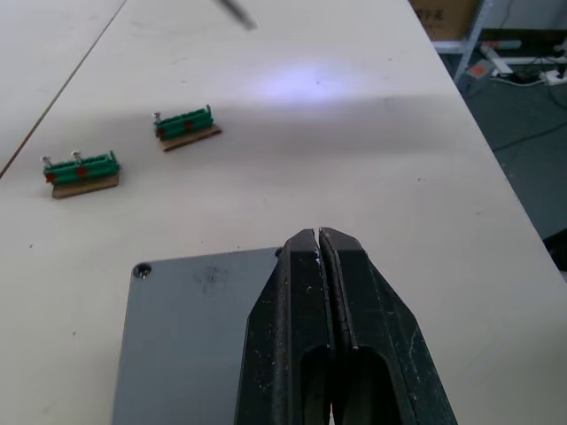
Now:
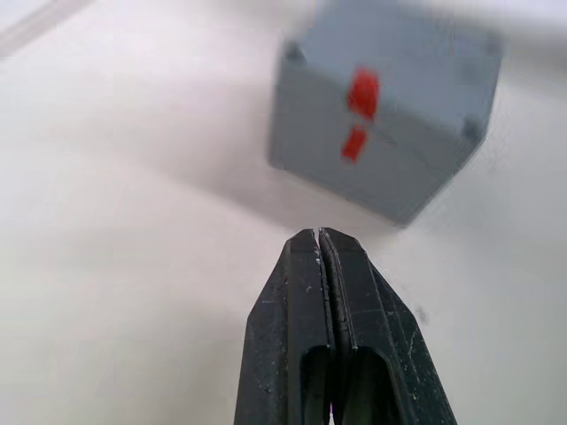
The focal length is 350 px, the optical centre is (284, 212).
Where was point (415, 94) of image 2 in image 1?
hidden
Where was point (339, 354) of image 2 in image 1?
on the gripper
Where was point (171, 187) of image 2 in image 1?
out of view
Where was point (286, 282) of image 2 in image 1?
on the gripper
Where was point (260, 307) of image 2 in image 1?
on the gripper
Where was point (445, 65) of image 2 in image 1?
hidden
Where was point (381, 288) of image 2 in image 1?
on the gripper
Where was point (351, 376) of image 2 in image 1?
on the gripper
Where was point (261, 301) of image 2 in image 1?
on the gripper
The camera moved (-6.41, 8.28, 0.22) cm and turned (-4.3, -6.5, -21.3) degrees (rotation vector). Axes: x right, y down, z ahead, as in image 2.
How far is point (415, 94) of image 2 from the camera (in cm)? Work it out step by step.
Same point in image 1: hidden, so can't triangulate
Depth ≈ 12.9 cm
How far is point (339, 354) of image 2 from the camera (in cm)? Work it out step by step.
Same point in image 1: it moves with the camera, so can't triangulate
Depth ≈ 6.0 cm
